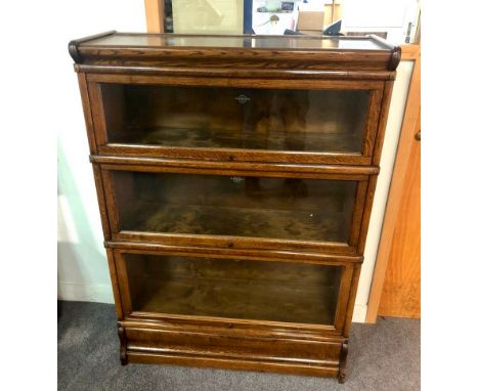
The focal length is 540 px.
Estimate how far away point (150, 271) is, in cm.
201.1
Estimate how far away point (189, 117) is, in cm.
176.5
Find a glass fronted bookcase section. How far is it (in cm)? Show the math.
Location: (240, 122)
Edge pixels: (98, 116), (375, 124)
Size in pixels = √((375 - 98)² + (124 - 116)²) = 277 px
True size ≈ 87.0 cm
Distance from the camera = focal length × true size / size in pixels = 540 × 87.0 / 277 = 169.6 cm
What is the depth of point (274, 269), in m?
2.013
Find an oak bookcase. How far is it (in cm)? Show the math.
Location: (234, 191)
Edge pixels: (225, 38), (247, 366)
Size in pixels = √((247 - 225)² + (366 - 38)²) = 329 px
True size ≈ 105.8 cm
Distance from the camera = focal length × true size / size in pixels = 540 × 105.8 / 329 = 173.7 cm
